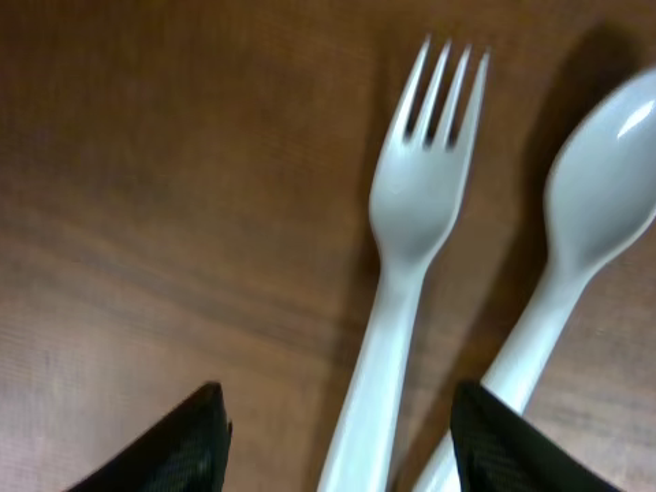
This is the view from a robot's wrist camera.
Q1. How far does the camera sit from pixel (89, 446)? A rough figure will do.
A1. 6 inches.

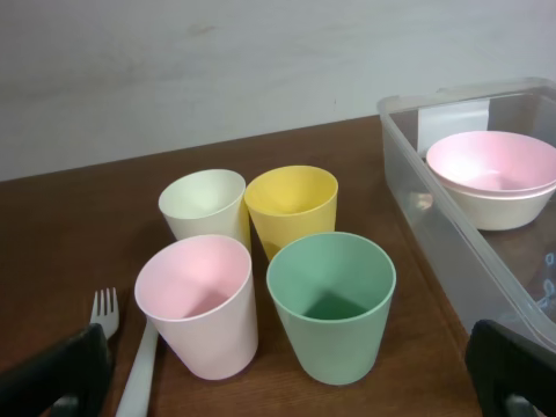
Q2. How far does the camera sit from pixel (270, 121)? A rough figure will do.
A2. 24 inches.

